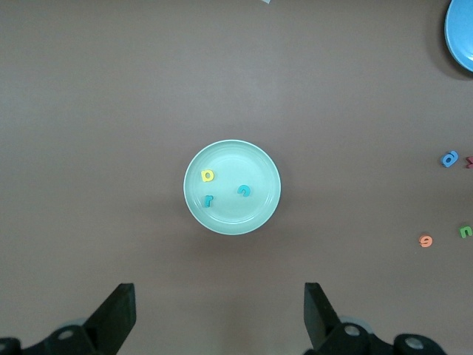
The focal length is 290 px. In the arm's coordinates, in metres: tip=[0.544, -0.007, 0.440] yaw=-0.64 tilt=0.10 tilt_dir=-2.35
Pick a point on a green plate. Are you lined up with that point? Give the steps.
Green plate: pixel (232, 181)
Going straight down, the gripper lands at: (236, 171)
Gap right in the image ≈ -0.010 m
Gap up in the image ≈ -0.022 m
Image right, in the arm's axes = (cos(yaw), sin(yaw)) = (cos(-0.64), sin(-0.64)) = (0.802, -0.597)
Image up, in the arm's axes = (-sin(yaw), cos(yaw)) = (0.597, 0.802)
Move = gap right × image right + gap up × image up = -0.010 × (0.802, -0.597) + (-0.022) × (0.597, 0.802) = (-0.021, -0.012) m
New position = tip + move = (0.544, -0.007) + (-0.021, -0.012) = (0.523, -0.019) m
Distance to move = √((-0.021)² + (-0.012)²) = 0.024 m
Lined up (within 0.02 m)? 0.024 ≥ 0.02, so no
